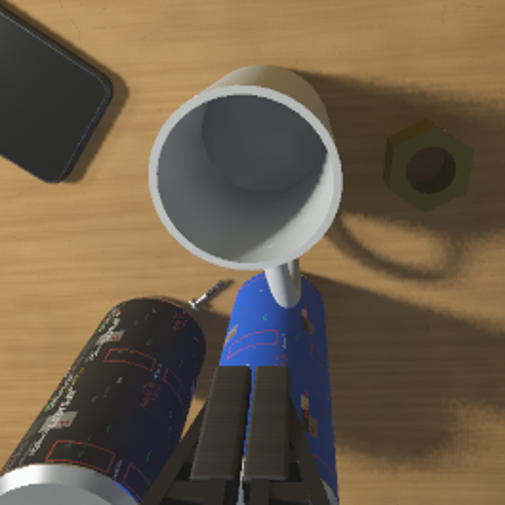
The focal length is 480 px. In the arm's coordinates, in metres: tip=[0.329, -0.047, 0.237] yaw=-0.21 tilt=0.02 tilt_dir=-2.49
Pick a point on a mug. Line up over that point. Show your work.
Mug: pixel (248, 174)
Spot straight below the gripper: (280, 185)
Gap right in the image ≈ -0.017 m
Gap up in the image ≈ 0.007 m
Image right, in the arm's axes = (cos(yaw), sin(yaw)) = (cos(-0.21), sin(-0.21)) = (0.978, -0.208)
Image up, in the arm's axes = (-sin(yaw), cos(yaw)) = (0.208, 0.978)
Move = gap right · image right + gap up · image up = -0.017 · (0.978, -0.208) + 0.007 · (0.208, 0.978) = (-0.015, 0.010) m
Target = tip + move = (0.329, -0.047) + (-0.015, 0.010) = (0.314, -0.037) m
Distance to move = √((-0.015)² + 0.010²) = 0.018 m
Lined up already (within 0.02 m)? 0.018 < 0.02, so yes
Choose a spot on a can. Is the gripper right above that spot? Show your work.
Can: pixel (98, 439)
Spot straight below the gripper: (280, 185)
Gap right in the image ≈ -0.068 m
Gap up in the image ≈ -0.072 m
Image right, in the arm's axes = (cos(yaw), sin(yaw)) = (cos(-0.21), sin(-0.21)) = (0.978, -0.208)
Image up, in the arm's axes = (-sin(yaw), cos(yaw)) = (0.208, 0.978)
Move = gap right · image right + gap up · image up = -0.068 · (0.978, -0.208) + (-0.072) · (0.208, 0.978) = (-0.081, -0.056) m
Target = tip + move = (0.329, -0.047) + (-0.081, -0.056) = (0.248, -0.103) m
Distance to move = √((-0.081)² + (-0.056)²) = 0.098 m
Lined up (within 0.02 m)? 0.098 ≥ 0.02, so no
